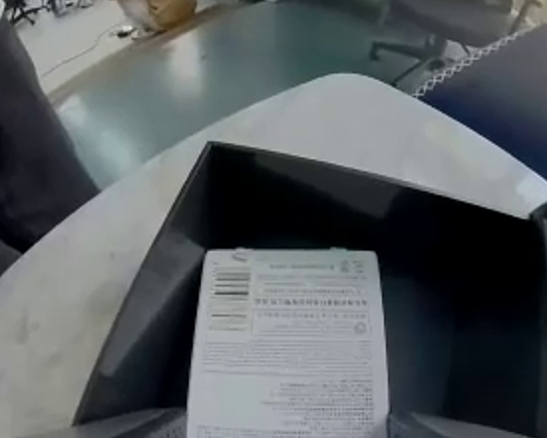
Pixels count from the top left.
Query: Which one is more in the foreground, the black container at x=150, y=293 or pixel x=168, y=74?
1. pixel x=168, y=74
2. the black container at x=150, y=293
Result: 2
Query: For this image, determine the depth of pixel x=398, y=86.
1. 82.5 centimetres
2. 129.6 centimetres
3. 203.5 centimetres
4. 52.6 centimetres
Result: 2
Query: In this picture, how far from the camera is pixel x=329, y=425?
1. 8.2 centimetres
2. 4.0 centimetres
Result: 1
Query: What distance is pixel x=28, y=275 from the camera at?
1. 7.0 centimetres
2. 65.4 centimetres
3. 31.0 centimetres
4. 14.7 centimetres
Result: 4
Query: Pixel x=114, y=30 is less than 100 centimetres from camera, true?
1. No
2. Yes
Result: 1
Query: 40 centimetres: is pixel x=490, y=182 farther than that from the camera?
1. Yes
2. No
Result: 2
